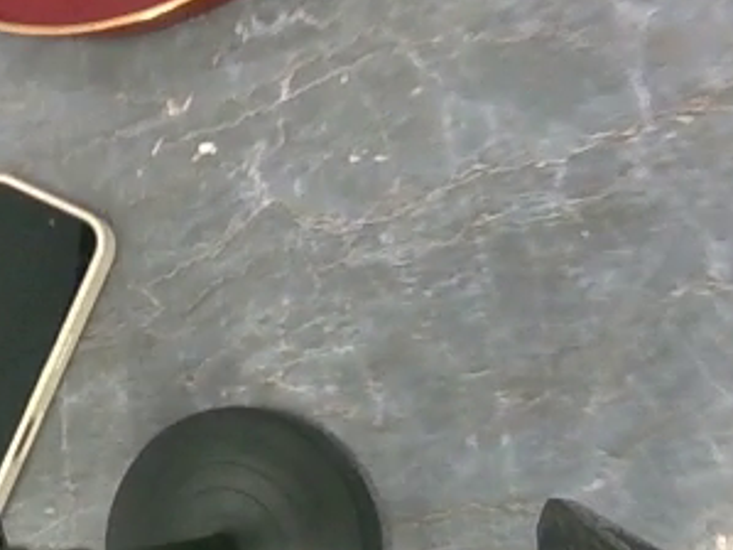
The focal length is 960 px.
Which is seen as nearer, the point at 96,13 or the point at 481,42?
the point at 481,42

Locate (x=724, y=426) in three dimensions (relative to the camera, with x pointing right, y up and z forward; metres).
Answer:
(0.120, -0.051, 0.329)

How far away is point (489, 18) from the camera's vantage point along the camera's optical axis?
0.379m

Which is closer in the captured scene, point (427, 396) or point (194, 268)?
point (427, 396)

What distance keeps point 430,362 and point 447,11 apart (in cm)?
13.5

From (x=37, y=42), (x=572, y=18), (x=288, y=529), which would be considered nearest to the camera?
(x=288, y=529)

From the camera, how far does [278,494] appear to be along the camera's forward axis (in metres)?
0.350

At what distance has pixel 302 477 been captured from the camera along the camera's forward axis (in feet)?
1.155

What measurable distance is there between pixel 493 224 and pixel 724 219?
78 millimetres

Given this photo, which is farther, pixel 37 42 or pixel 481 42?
pixel 37 42

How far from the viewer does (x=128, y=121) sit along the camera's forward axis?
16.32 inches

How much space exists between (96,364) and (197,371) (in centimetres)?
4.8

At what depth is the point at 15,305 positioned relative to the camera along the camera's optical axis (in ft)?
1.311

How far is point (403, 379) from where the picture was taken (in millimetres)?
361

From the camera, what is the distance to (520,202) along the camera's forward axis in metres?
0.362

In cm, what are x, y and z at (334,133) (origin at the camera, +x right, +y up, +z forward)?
(-1.3, 5.5, 38.7)

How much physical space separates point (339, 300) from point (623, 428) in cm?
11.5

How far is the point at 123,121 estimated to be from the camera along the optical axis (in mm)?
415

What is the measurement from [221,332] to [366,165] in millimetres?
87

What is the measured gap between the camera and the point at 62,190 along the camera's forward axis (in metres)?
0.417

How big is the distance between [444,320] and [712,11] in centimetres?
14.1

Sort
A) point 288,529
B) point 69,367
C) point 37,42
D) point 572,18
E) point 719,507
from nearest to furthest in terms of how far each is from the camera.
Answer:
point 719,507, point 288,529, point 572,18, point 69,367, point 37,42

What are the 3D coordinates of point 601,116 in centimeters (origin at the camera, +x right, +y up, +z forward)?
(8.3, 5.6, 36.0)
